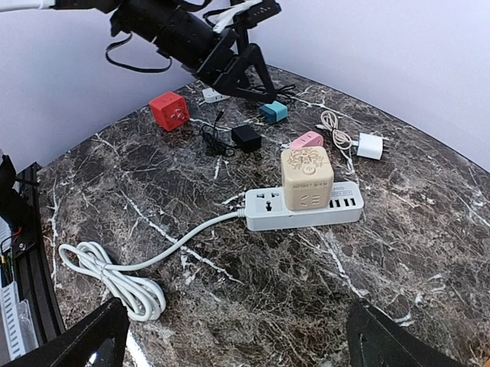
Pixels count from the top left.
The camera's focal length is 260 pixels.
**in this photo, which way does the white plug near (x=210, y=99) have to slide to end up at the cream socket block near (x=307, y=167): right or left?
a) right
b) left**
a) right

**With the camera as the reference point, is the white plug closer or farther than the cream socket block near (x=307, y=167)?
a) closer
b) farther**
b) farther

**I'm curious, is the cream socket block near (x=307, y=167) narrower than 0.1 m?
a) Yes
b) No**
a) Yes

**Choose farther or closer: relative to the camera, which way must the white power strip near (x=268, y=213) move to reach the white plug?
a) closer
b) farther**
b) farther

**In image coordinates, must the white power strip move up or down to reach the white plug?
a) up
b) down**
a) up

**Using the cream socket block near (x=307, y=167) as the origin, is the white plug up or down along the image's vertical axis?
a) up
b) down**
a) up

